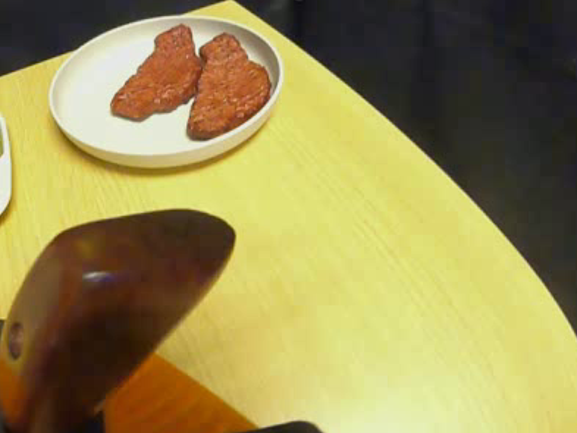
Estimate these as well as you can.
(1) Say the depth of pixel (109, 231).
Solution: 71 millimetres
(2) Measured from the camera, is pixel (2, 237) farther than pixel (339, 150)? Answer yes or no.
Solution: no
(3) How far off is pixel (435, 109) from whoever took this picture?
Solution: 753 millimetres
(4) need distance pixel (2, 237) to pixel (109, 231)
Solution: 268 millimetres
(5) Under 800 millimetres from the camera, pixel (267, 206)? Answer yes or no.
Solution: yes
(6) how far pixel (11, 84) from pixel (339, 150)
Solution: 335 millimetres
